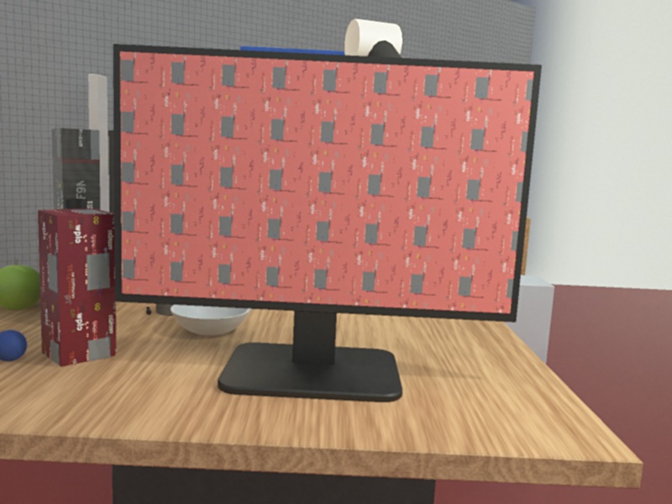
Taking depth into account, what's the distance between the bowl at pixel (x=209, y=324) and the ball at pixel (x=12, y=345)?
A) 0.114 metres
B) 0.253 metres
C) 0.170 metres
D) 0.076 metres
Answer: B)
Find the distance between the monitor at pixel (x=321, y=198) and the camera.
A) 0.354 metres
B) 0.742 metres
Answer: B)
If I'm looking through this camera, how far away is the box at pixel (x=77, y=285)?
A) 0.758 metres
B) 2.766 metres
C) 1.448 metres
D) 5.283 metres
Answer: A)
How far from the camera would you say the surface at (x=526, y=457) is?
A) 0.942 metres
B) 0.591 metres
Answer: B)
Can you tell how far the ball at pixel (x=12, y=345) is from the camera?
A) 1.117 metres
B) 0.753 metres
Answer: B)
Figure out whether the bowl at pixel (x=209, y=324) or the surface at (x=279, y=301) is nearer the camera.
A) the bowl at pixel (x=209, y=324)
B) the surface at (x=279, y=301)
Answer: B)
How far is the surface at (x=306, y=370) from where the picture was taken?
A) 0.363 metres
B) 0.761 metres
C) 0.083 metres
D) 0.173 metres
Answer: B)
